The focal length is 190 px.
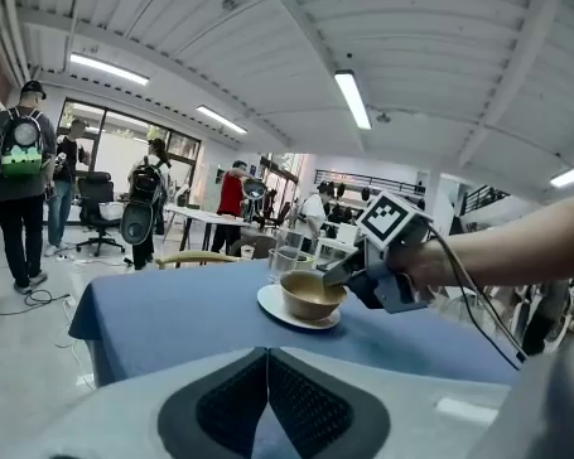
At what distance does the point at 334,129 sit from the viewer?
3675 millimetres

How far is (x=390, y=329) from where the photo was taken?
32.5 centimetres

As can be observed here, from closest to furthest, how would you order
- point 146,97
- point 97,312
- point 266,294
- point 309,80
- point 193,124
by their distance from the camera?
1. point 97,312
2. point 266,294
3. point 309,80
4. point 146,97
5. point 193,124

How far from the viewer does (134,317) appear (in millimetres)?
176

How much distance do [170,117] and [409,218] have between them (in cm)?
526.3

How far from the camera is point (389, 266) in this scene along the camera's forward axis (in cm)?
23.1

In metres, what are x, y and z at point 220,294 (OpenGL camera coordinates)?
(-0.116, -0.113, -0.306)

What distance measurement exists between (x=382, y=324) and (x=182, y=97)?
15.163 feet

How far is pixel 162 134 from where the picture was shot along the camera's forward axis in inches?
150.56

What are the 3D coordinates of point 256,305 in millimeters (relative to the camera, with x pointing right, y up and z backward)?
(-50, -129, -302)

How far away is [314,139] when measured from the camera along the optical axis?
14.407 ft

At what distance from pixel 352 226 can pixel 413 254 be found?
2.441 m

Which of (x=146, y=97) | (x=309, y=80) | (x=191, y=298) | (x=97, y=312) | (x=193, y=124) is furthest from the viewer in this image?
(x=193, y=124)

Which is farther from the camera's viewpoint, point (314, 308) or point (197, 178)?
point (197, 178)

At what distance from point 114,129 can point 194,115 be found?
186.0 cm

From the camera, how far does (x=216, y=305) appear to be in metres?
0.267

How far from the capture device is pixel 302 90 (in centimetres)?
264.6

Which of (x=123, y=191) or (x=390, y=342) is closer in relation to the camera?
(x=390, y=342)

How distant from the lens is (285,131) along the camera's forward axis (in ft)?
14.177

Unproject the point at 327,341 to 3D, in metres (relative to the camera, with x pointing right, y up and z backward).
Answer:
(0.062, -0.162, -0.249)

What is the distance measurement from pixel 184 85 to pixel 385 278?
412.0 centimetres

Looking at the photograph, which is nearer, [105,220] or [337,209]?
[105,220]

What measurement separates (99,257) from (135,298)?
2594mm
